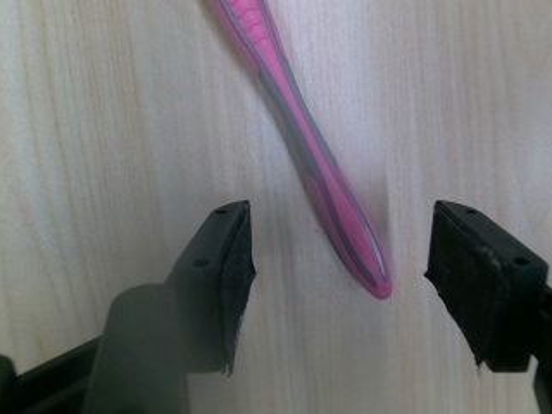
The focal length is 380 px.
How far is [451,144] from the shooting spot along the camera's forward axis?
12.2 cm

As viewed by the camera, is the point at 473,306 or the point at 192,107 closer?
the point at 473,306

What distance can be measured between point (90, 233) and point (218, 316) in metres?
0.064

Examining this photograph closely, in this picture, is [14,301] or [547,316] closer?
[547,316]

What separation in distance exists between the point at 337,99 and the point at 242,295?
0.218 ft

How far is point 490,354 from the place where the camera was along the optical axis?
6.9 cm

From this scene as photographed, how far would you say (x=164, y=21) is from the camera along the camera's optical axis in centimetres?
10.5

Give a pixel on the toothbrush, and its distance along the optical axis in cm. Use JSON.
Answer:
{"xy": [314, 156], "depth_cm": 10.8}

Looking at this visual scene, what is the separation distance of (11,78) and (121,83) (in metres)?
0.027

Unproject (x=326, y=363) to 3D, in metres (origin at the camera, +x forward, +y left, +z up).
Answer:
(0.133, -0.018, -0.056)

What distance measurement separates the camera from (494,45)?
0.118 meters

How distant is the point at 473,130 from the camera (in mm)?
122

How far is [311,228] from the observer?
12.2 centimetres

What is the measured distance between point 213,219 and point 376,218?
2.41 inches

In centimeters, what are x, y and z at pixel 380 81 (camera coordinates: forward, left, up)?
(11.5, -3.3, 3.9)

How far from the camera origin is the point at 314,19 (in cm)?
11.0

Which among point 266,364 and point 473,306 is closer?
point 473,306

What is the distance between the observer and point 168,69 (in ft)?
0.352
